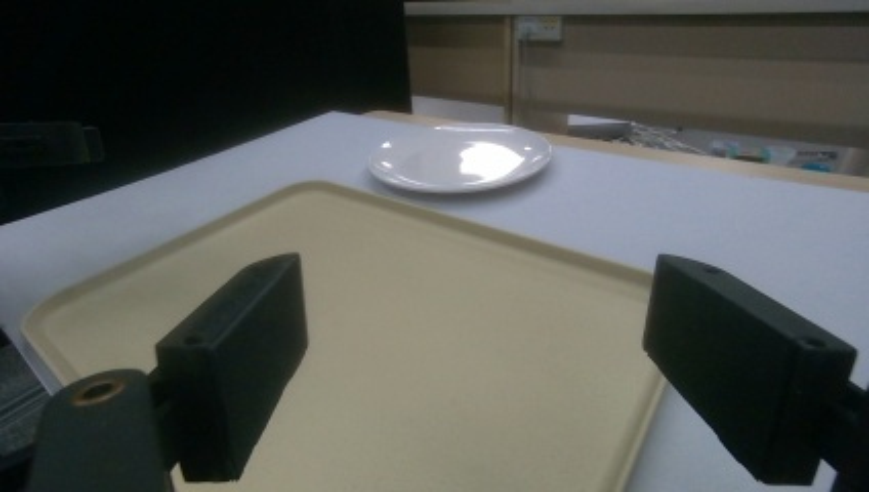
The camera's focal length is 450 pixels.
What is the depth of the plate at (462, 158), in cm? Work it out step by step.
Physical size ≈ 20.4 cm
Edge pixels: (369, 157), (550, 157)
Size in the image = 550 − 369 = 181 px
Distance = focal length × physical size / size in the image = 450 × 20.4 / 181 = 50.7 cm
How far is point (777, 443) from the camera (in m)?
0.069
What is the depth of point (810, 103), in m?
1.202
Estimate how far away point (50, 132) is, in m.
0.252
